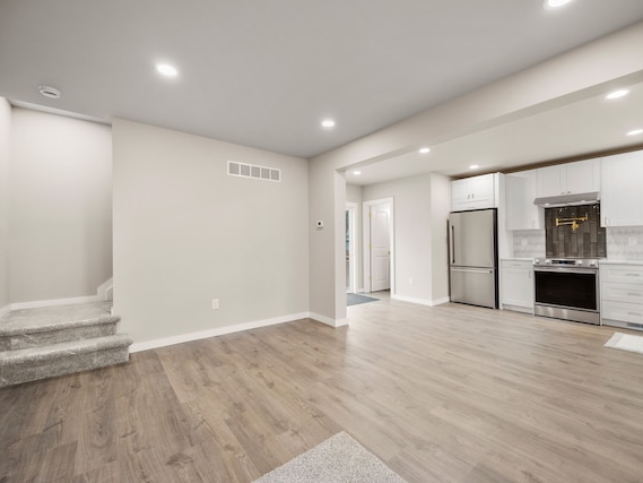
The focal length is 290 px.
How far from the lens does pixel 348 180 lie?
6523 millimetres

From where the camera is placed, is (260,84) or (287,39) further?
(260,84)

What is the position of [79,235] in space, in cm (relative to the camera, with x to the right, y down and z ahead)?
(-324, -8, 384)

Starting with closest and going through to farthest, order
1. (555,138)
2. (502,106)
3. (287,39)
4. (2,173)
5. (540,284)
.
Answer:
(287,39) → (502,106) → (2,173) → (555,138) → (540,284)

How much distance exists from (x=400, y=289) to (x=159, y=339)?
181 inches

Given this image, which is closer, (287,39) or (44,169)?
(287,39)

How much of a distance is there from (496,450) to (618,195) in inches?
182

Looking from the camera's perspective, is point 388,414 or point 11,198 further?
point 11,198

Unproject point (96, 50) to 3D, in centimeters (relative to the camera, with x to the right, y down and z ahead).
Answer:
(-160, -136, 204)

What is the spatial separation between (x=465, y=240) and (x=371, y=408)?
4.48m

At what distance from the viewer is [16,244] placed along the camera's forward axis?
346cm

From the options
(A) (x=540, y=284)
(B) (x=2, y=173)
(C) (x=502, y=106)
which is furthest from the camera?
(A) (x=540, y=284)

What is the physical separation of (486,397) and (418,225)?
3991mm

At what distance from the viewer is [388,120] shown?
3.26 meters

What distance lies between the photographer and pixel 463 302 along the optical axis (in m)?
5.72

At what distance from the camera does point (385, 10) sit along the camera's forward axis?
1718 millimetres

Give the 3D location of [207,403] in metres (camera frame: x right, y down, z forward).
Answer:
(-0.88, 1.25, 2.21)

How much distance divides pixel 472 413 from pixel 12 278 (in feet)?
16.6

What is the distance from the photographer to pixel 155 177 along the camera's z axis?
11.2ft

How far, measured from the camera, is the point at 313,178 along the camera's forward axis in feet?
15.3

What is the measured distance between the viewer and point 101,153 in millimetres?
3981

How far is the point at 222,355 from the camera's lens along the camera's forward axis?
3.15 metres

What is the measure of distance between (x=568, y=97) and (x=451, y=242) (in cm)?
398
